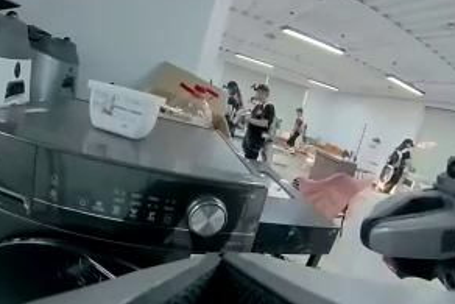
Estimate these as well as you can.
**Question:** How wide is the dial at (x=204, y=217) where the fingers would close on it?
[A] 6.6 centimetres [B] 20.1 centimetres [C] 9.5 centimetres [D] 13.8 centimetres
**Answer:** [A]

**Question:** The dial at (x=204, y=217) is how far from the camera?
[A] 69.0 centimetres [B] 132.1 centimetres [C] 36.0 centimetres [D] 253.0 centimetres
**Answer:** [C]

